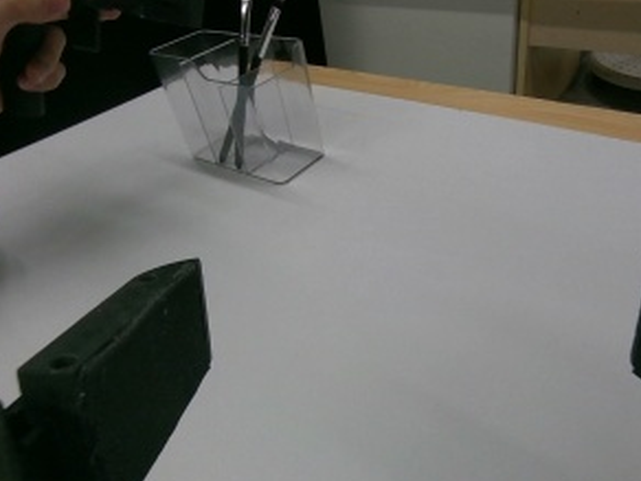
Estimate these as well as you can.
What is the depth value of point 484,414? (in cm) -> Close to 21 centimetres.
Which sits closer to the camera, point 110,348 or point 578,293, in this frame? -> It's point 110,348.
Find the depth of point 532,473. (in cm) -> Maybe 19 centimetres.
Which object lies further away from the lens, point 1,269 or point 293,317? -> Point 1,269 is further.
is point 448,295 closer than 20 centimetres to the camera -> No
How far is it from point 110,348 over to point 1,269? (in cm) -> roughly 38 centimetres
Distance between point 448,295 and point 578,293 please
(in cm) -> 7 centimetres or so.
